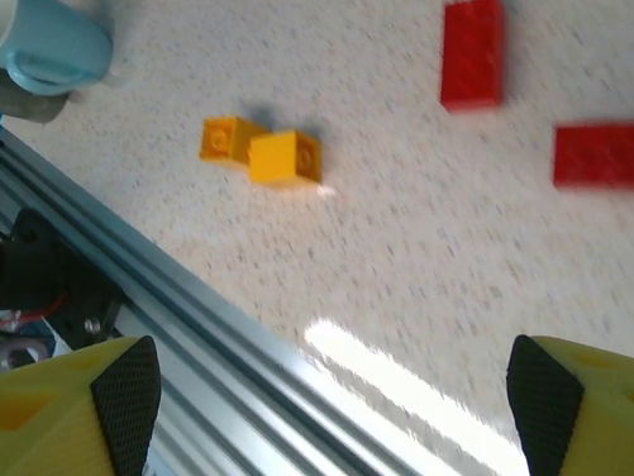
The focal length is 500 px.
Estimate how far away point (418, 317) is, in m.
0.29
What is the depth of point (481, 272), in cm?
27.7
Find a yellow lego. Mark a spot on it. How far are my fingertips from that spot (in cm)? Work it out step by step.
Where the fingertips would meet: at (333, 361), depth ≈ 9.3 cm
Yellow lego: at (286, 158), depth ≈ 32.5 cm
Ahead = object depth - fingertip depth = 32.5 - 9.3 = 23.2 cm
Right of the fingertips ≈ -2.7 cm
Down from the fingertips ≈ -4.7 cm
Distance = sqrt(ahead^2 + right^2 + down^2) = sqrt(23.2^2 + (-2.7)^2 + (-4.7)^2) = 23.8 cm
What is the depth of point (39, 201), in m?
0.54
